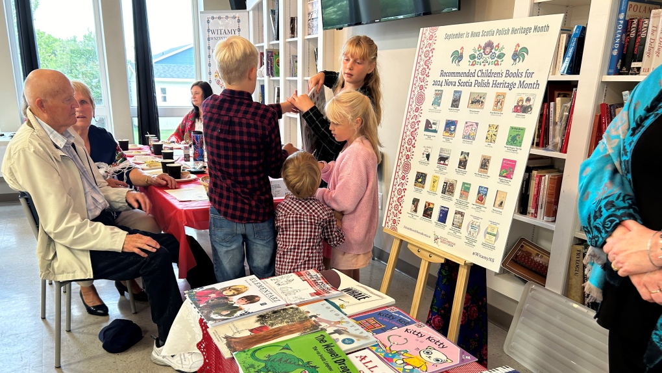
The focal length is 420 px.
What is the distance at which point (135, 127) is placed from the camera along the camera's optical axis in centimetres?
580

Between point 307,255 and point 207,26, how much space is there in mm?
4538

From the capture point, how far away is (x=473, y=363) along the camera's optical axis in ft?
3.50

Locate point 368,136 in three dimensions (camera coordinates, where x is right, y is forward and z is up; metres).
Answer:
(0.18, 2.04, 0.24)

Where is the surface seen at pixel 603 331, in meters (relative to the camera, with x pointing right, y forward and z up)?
(1.05, 1.63, -0.56)

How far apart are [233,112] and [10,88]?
4559mm

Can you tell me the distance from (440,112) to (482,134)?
23 centimetres

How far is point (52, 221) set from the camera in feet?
5.87

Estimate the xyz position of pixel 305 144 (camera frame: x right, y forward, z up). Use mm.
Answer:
(-143, 2361, 233)

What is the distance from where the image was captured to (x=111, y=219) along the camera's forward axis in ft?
7.63

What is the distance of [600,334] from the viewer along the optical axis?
165cm

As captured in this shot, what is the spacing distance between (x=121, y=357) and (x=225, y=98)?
1.43 meters

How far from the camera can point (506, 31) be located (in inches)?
60.8

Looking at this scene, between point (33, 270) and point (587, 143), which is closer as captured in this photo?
point (587, 143)

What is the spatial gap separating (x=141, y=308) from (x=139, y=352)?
1.56ft

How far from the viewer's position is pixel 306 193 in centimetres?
195

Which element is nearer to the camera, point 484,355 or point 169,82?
point 484,355

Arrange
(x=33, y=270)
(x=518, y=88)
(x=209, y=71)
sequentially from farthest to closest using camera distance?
(x=209, y=71)
(x=33, y=270)
(x=518, y=88)

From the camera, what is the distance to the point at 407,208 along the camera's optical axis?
1.87 m

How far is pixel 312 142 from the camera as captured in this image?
2318 millimetres

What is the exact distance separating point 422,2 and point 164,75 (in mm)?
4498

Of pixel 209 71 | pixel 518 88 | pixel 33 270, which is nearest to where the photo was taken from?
pixel 518 88

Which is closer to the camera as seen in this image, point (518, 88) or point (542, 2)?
point (518, 88)
